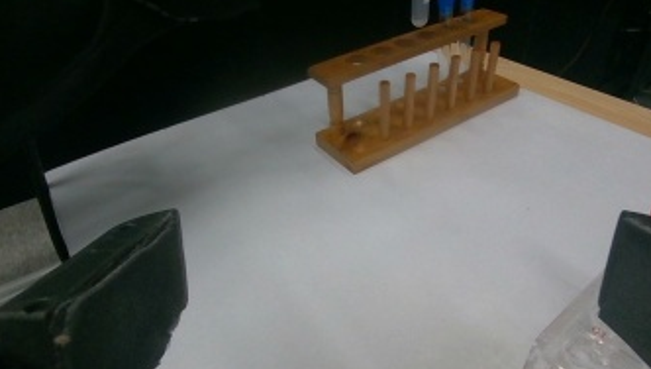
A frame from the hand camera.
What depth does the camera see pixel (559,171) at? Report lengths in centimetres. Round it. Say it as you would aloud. thirty-eight centimetres
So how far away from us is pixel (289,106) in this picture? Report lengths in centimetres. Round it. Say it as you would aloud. fifty-two centimetres
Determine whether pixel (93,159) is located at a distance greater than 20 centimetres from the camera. yes
